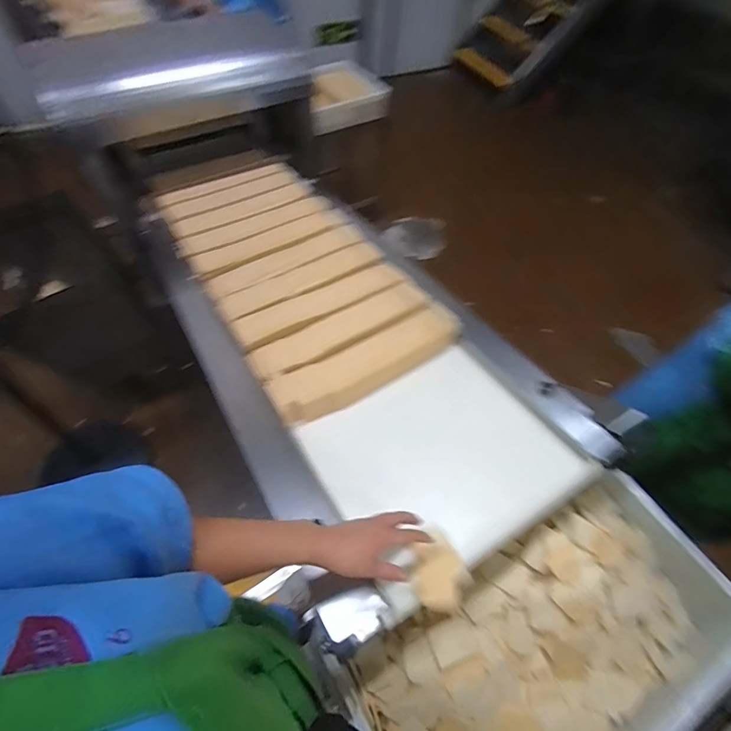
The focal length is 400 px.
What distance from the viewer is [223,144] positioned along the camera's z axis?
4.359ft

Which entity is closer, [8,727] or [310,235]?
[8,727]

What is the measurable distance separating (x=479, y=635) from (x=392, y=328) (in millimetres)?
570

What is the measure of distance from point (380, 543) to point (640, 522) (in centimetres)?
62.6

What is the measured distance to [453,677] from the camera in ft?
2.136

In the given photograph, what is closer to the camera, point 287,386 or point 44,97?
point 287,386

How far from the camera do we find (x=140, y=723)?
0.196 m

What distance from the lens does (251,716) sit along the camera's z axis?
0.254 m

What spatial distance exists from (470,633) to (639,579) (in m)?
0.315

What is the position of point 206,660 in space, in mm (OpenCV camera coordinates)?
(-100, 186, 255)

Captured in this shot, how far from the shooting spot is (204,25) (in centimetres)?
114.4

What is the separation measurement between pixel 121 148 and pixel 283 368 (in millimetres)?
986

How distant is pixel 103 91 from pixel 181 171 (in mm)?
325

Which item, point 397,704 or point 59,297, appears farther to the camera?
point 59,297

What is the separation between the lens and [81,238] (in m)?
1.575

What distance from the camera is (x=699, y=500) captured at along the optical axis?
792 mm

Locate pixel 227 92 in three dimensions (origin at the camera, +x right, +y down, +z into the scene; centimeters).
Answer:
(-38.3, -75.4, 112.0)

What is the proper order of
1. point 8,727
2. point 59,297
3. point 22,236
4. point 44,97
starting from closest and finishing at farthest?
1. point 8,727
2. point 44,97
3. point 59,297
4. point 22,236

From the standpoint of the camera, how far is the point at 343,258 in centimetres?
98.0

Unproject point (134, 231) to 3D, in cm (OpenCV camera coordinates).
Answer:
(-74.3, -43.1, 130.3)

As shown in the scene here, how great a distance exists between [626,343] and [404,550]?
2167mm

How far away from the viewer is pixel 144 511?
0.328 m

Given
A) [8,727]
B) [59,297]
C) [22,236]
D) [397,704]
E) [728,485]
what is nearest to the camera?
[8,727]
